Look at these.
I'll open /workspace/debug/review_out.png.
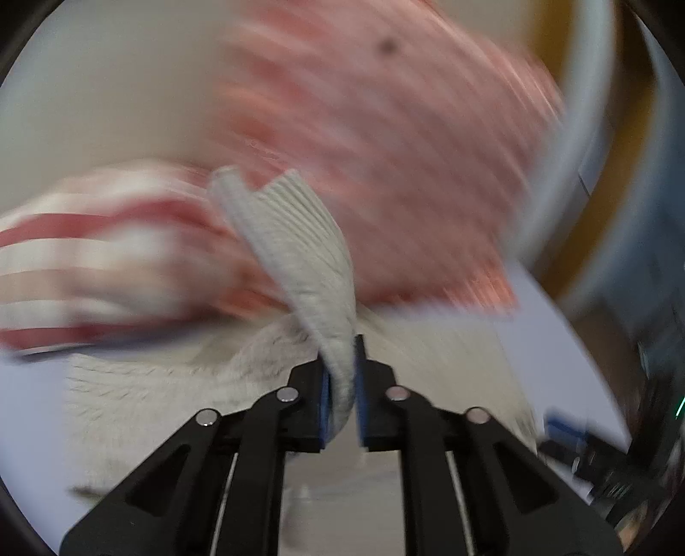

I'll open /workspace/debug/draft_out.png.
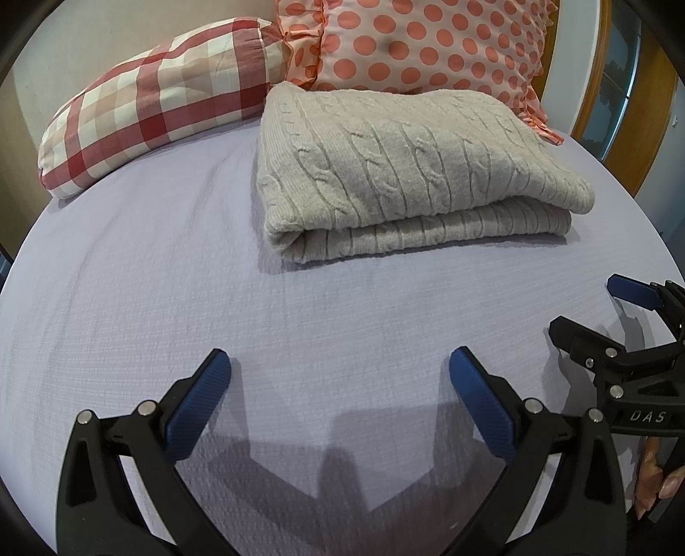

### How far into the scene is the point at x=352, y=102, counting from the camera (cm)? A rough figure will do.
Close to 17 cm.

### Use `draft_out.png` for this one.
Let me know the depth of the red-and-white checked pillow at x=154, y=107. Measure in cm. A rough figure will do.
Close to 20 cm.

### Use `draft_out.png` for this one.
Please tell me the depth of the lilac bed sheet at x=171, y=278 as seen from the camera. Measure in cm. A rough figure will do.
14 cm, roughly.

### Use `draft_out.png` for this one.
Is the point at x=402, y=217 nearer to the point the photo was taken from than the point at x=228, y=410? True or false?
false

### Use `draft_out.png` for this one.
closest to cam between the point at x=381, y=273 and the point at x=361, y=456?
The closer one is the point at x=361, y=456.

